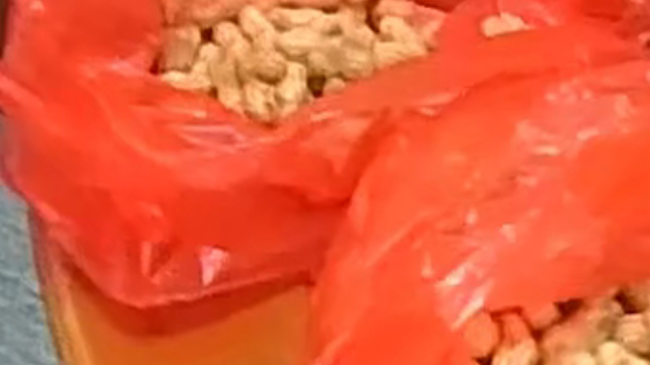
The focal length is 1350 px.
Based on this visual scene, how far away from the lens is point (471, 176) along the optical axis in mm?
414

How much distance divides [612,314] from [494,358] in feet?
0.122

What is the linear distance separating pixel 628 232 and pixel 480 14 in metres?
0.195

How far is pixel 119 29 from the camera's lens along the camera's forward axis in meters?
0.584

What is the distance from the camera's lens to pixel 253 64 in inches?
21.58

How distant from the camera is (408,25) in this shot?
569 mm

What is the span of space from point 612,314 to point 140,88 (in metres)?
0.205

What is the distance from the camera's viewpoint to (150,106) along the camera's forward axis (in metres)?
0.509

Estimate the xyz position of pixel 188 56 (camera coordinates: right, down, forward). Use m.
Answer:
(-0.056, -0.052, 0.559)

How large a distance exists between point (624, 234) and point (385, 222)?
0.072 metres

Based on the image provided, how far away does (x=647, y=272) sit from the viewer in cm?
39.8

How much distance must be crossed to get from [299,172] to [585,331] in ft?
0.499

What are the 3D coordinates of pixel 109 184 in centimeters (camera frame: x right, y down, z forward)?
(-7.7, 0.1, 48.5)

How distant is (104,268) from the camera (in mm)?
474

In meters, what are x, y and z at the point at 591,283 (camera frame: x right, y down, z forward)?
(0.078, 0.030, 0.392)

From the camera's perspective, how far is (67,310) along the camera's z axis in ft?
1.641

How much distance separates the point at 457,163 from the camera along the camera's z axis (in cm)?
41.8
